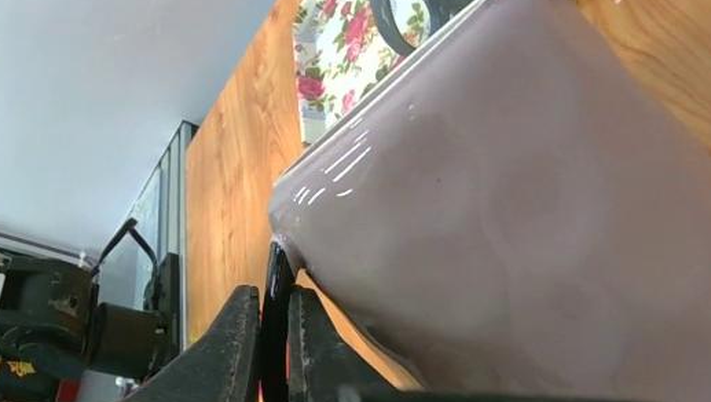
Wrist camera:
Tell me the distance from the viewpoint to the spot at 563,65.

5 in or so.

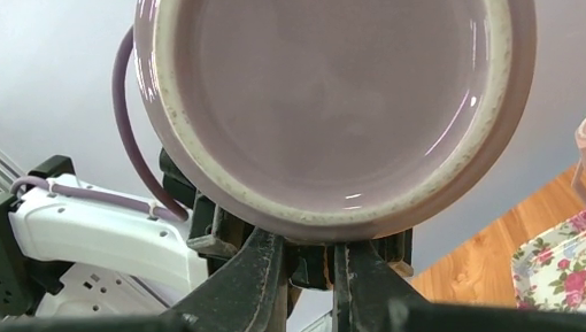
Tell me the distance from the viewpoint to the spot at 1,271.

17 in or so.

